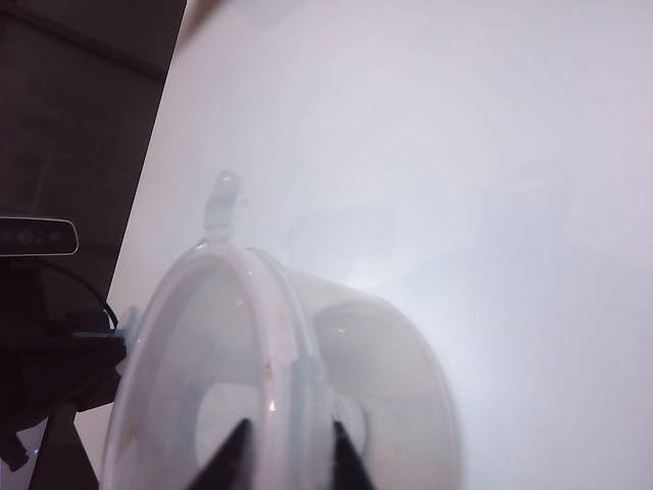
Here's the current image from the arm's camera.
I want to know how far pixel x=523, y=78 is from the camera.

Approximately 190 millimetres

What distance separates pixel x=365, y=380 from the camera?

Approximately 212 millimetres

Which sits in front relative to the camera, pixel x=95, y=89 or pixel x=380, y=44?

Pixel x=380, y=44

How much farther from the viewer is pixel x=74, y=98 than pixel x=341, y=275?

Approximately 1335 millimetres

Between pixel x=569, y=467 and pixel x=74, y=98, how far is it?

Approximately 1827 millimetres

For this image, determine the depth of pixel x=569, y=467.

Approximately 140 millimetres

